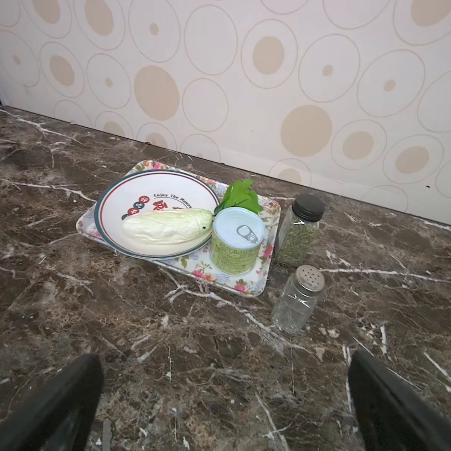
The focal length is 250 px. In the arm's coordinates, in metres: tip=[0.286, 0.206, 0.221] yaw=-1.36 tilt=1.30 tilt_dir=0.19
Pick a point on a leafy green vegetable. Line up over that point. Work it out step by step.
Leafy green vegetable: at (239, 195)
Spot straight below the gripper: below the image
Gap right in the image ≈ 0.037 m
Gap up in the image ≈ 0.264 m
Image right, in the arm's axes = (cos(yaw), sin(yaw)) = (cos(-1.36), sin(-1.36)) = (0.209, -0.978)
Image up, in the arm's axes = (-sin(yaw), cos(yaw)) = (0.978, 0.209)
Move = gap right × image right + gap up × image up = 0.037 × (0.209, -0.978) + 0.264 × (0.978, 0.209) = (0.266, 0.019) m
Target = tip + move = (0.286, 0.206) + (0.266, 0.019) = (0.552, 0.225) m
Distance to move = √(0.266² + 0.019²) = 0.267 m
Already lined up (within 0.02 m)? 0.267 ≥ 0.02, so no
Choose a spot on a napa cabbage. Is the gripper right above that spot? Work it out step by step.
Napa cabbage: at (165, 230)
Spot straight below the gripper: below the image
Gap right in the image ≈ -0.065 m
Gap up in the image ≈ 0.223 m
Image right, in the arm's axes = (cos(yaw), sin(yaw)) = (cos(-1.36), sin(-1.36)) = (0.209, -0.978)
Image up, in the arm's axes = (-sin(yaw), cos(yaw)) = (0.978, 0.209)
Move = gap right × image right + gap up × image up = -0.065 × (0.209, -0.978) + 0.223 × (0.978, 0.209) = (0.205, 0.110) m
Target = tip + move = (0.286, 0.206) + (0.205, 0.110) = (0.491, 0.316) m
Distance to move = √(0.205² + 0.110²) = 0.233 m
Lined up (within 0.02 m)? 0.233 ≥ 0.02, so no
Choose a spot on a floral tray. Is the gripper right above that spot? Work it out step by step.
Floral tray: at (255, 288)
Spot straight below the gripper: below the image
Gap right in the image ≈ 0.066 m
Gap up in the image ≈ 0.171 m
Image right, in the arm's axes = (cos(yaw), sin(yaw)) = (cos(-1.36), sin(-1.36)) = (0.209, -0.978)
Image up, in the arm's axes = (-sin(yaw), cos(yaw)) = (0.978, 0.209)
Move = gap right × image right + gap up × image up = 0.066 × (0.209, -0.978) + 0.171 × (0.978, 0.209) = (0.181, -0.029) m
Target = tip + move = (0.286, 0.206) + (0.181, -0.029) = (0.467, 0.177) m
Distance to move = √(0.181² + (-0.029)²) = 0.183 m
Lined up (within 0.02 m)? 0.183 ≥ 0.02, so no
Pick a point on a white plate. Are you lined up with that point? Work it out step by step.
White plate: at (146, 191)
Spot straight below the gripper: below the image
Gap right in the image ≈ -0.123 m
Gap up in the image ≈ 0.340 m
Image right, in the arm's axes = (cos(yaw), sin(yaw)) = (cos(-1.36), sin(-1.36)) = (0.209, -0.978)
Image up, in the arm's axes = (-sin(yaw), cos(yaw)) = (0.978, 0.209)
Move = gap right × image right + gap up × image up = -0.123 × (0.209, -0.978) + 0.340 × (0.978, 0.209) = (0.307, 0.191) m
Target = tip + move = (0.286, 0.206) + (0.307, 0.191) = (0.593, 0.397) m
Distance to move = √(0.307² + 0.191²) = 0.362 m
Lined up (within 0.02 m)? 0.362 ≥ 0.02, so no
